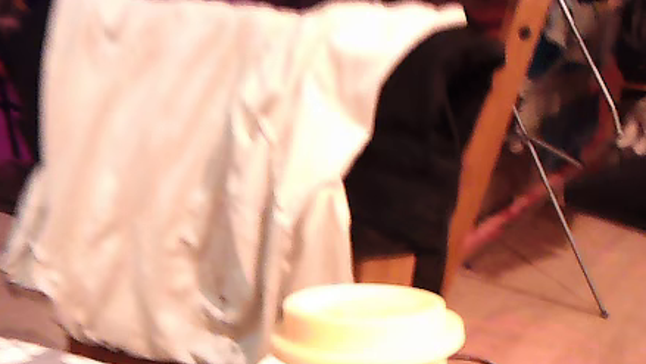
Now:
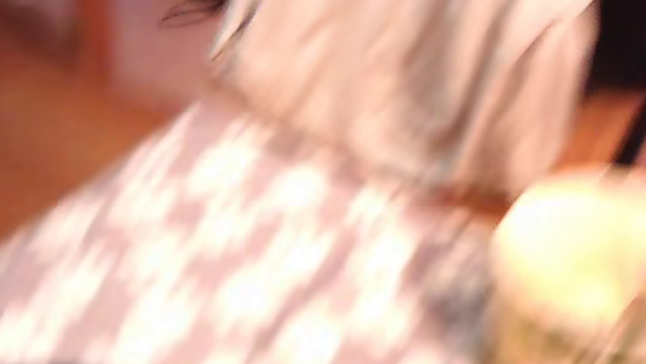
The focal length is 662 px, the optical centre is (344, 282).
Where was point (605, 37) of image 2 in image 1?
[360, 207]
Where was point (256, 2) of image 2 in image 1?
[43, 214]
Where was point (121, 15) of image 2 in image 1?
out of view
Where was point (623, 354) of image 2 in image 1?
out of view
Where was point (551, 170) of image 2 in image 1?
hidden
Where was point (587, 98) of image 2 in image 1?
[363, 262]
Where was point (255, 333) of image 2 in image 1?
out of view
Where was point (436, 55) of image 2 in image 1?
[223, 242]
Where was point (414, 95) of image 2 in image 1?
[213, 281]
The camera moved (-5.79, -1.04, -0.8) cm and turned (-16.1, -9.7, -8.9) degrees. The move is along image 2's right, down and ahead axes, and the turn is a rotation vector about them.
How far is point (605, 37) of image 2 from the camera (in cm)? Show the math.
In image 1: (360, 207)
Lens distortion: small
With the camera's turn undone = (360, 207) rotated by (16.1, 9.7, 8.9) degrees = (508, 17)
Disparity in x = 508 - 605 = -97 px
Pixels from centre = 508 - 344 = 164 px
Depth = (focal length * move right - pixels from centre * move ahead) / disparity = (662 * (-5.79) - 164 * (-0.8)) / (-97) = (-3832.98 - (-131.2)) / (-97) = -3701.78 / (-97) = 38.2 cm
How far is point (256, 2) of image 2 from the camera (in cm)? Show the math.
In image 1: (43, 214)
Lens distortion: small
With the camera's turn undone = (43, 214) rotated by (16.1, 9.7, 8.9) degrees = (181, -14)
Disparity in x = 181 - 256 = -75 px
Pixels from centre = 181 - 344 = -163 px
Depth = (focal length * move right - pixels from centre * move ahead) / disparity = (662 * (-5.79) - (-163) * (-0.8)) / (-75) = (-3832.98 - 130.4) / (-75) = -3963.38 / (-75) = 52.8 cm
